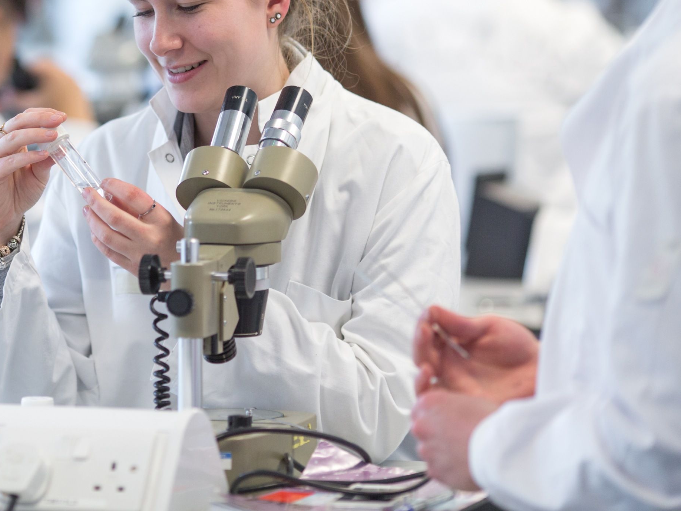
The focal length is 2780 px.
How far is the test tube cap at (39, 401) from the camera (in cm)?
237.2
